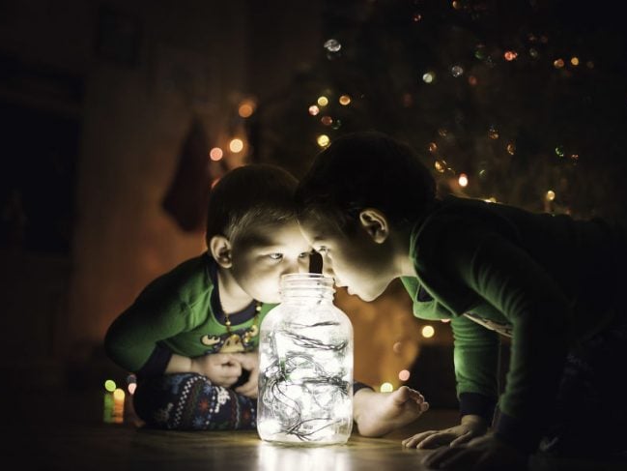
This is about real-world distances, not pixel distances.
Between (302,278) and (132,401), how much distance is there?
20.0 inches

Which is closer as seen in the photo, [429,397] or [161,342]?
[161,342]

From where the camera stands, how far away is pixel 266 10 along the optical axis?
4.50m

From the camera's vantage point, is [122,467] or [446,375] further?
[446,375]

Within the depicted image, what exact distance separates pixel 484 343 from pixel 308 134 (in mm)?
931

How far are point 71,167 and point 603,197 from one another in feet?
8.52

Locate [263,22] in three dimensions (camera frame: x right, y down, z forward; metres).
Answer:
(-0.31, -1.30, 4.50)

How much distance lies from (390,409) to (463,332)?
0.18 m

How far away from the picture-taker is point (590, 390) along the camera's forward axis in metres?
1.08

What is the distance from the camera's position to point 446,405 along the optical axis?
203cm

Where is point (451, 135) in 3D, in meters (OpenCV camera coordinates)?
(0.37, -0.26, 1.96)

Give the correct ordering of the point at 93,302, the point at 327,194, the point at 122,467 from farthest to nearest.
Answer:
the point at 93,302 → the point at 327,194 → the point at 122,467

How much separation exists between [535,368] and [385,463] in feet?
0.86

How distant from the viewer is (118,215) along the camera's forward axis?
12.6 ft

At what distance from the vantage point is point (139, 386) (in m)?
1.41

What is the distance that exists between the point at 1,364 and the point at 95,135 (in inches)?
48.5

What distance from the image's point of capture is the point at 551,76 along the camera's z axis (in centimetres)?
184

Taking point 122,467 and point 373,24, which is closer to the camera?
point 122,467

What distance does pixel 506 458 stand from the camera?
871mm

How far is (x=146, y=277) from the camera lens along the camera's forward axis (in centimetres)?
399

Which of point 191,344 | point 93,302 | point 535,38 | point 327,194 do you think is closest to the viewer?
point 327,194

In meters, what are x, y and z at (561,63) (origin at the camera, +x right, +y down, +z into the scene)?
(0.61, -0.42, 1.81)

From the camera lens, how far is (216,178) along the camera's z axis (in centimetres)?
385
